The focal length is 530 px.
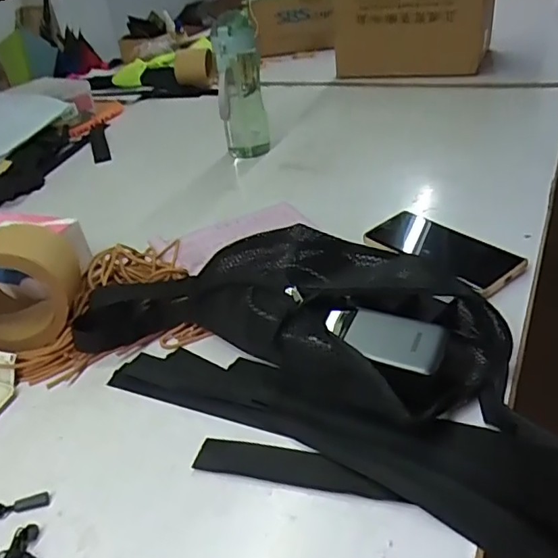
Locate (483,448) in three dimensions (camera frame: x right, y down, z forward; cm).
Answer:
(14.6, 12.1, 38.4)

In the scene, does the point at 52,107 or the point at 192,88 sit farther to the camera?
the point at 192,88

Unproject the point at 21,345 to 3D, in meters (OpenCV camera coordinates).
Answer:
(-0.247, 0.064, 0.505)

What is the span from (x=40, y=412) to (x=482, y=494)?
14.21 inches

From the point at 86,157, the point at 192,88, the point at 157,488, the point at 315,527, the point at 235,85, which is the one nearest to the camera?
the point at 315,527

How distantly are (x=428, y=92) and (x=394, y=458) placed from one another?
898 mm

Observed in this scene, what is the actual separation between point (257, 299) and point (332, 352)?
90mm

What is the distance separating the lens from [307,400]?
427mm

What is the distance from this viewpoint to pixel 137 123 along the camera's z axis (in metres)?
1.25

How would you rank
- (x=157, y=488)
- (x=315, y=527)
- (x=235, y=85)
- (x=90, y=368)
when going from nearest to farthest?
(x=315, y=527)
(x=157, y=488)
(x=90, y=368)
(x=235, y=85)

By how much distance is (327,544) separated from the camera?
34.2 centimetres

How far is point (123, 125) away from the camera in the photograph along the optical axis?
1.25m

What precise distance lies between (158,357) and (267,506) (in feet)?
0.61

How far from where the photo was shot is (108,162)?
0.93 m

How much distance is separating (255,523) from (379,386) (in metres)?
0.13

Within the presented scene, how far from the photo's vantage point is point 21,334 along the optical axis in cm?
50.9

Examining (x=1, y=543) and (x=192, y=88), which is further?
(x=192, y=88)

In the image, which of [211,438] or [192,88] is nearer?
[211,438]

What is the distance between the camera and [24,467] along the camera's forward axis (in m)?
0.42

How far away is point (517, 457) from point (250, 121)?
625 millimetres

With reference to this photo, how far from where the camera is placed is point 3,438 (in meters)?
0.44

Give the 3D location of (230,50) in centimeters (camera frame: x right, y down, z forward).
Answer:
(-7.0, -32.8, 76.5)

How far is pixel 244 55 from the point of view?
2.483 feet
